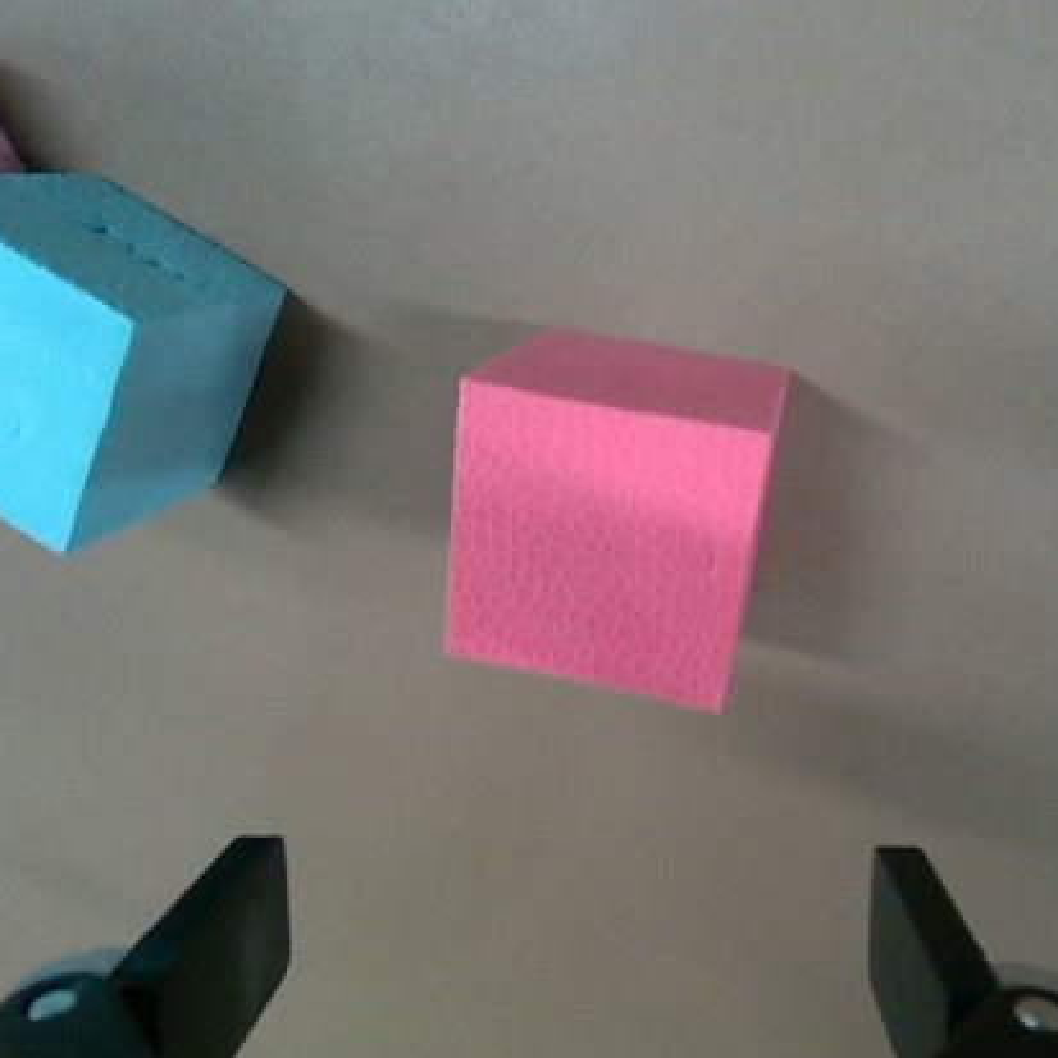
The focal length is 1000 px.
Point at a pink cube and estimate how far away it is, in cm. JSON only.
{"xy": [608, 516], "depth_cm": 19.4}
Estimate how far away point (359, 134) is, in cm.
23.5
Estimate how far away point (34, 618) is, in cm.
30.5
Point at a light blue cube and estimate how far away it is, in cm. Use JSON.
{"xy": [49, 354], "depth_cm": 20.5}
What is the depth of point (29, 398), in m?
0.21
